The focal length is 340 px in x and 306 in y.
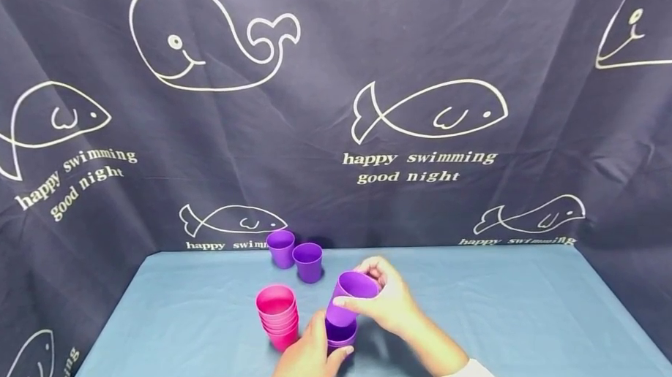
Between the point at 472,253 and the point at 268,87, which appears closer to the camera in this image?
the point at 268,87

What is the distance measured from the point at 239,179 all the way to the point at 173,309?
32.8 centimetres

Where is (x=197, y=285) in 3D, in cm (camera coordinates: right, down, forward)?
(-30.5, 23.8, 73.8)

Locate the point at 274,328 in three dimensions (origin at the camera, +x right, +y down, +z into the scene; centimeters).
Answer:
(-9.6, 24.5, 52.5)

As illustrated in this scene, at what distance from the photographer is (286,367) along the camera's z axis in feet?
1.487

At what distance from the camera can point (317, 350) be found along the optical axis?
480 mm

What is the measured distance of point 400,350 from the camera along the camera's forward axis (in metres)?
0.585

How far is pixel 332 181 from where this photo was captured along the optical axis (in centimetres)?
63.8

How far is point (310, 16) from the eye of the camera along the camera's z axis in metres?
0.447

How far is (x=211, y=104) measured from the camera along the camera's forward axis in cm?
53.4

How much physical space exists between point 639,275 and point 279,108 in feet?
2.308

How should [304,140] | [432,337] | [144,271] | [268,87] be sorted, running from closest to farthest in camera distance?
1. [432,337]
2. [268,87]
3. [304,140]
4. [144,271]

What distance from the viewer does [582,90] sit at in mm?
541

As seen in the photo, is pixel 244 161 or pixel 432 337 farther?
pixel 244 161

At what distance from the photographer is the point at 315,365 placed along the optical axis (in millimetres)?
462

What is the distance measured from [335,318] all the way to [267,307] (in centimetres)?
10.7

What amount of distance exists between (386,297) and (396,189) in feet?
0.807

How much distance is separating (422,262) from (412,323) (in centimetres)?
32.2

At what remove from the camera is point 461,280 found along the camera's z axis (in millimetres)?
725

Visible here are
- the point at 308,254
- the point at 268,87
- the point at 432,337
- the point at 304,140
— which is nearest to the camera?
the point at 432,337

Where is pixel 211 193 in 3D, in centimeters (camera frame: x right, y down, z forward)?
(-25.3, 1.0, 68.9)

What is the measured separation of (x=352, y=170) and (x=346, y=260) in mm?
258

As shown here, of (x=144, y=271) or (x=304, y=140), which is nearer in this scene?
(x=304, y=140)
